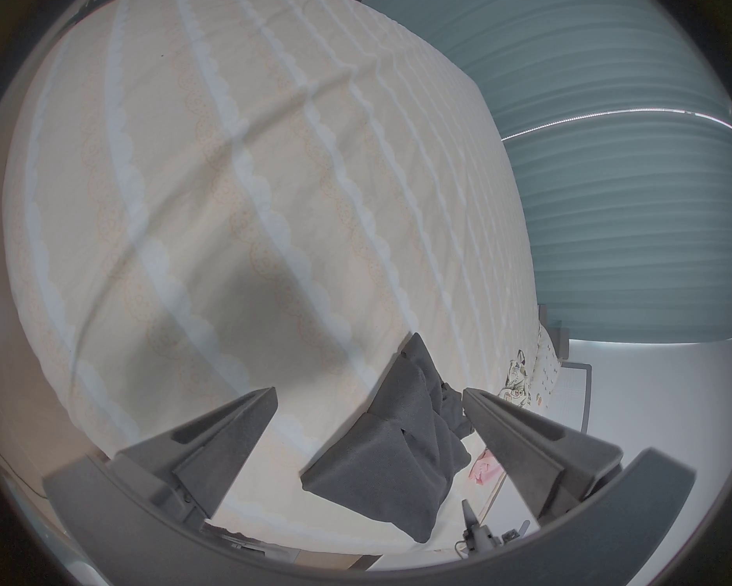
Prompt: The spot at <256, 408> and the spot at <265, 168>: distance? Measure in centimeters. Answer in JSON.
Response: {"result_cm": 15}

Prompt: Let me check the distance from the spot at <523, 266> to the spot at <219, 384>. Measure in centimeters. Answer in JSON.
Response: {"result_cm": 99}

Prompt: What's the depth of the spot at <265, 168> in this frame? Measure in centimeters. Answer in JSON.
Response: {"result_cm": 12}

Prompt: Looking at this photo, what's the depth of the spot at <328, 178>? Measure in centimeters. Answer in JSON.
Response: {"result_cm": 15}

